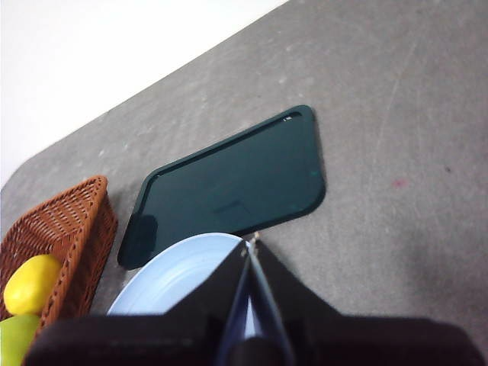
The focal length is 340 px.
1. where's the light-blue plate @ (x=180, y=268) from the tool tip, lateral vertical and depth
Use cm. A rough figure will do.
7 cm left, 14 cm down and 19 cm forward, gripper frame.
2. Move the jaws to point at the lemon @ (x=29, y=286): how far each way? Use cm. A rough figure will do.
Move 24 cm left and 17 cm down to align with the lemon @ (x=29, y=286).
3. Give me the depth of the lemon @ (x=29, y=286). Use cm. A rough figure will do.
It's roughly 38 cm from the lens.
